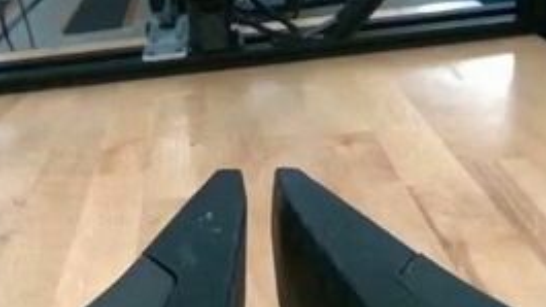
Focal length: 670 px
Prompt: What's the range from the camera to the spot at pixel (38, 233)? Use a full sentence.
Response: By my estimate, the spot at pixel (38, 233) is 470 millimetres from the camera.

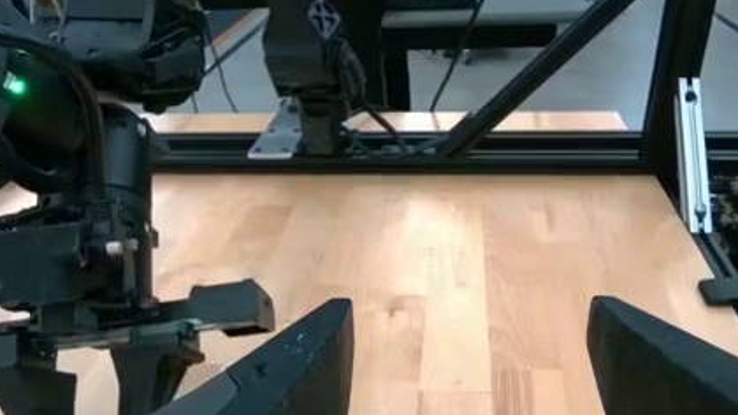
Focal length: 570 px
Prompt: What's the range from the camera to the spot at pixel (206, 350)? Use a full sentence.
Response: By my estimate, the spot at pixel (206, 350) is 422 millimetres from the camera.

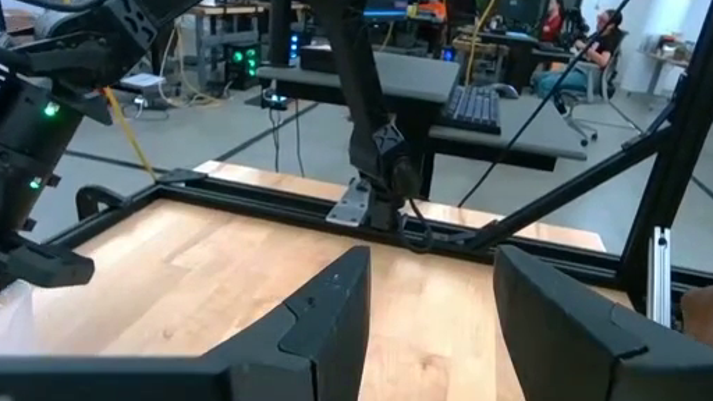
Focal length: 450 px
Prompt: What's the range from the camera to the spot at pixel (198, 71)? Use a full sentence.
Response: By my estimate, the spot at pixel (198, 71) is 4734 millimetres from the camera.

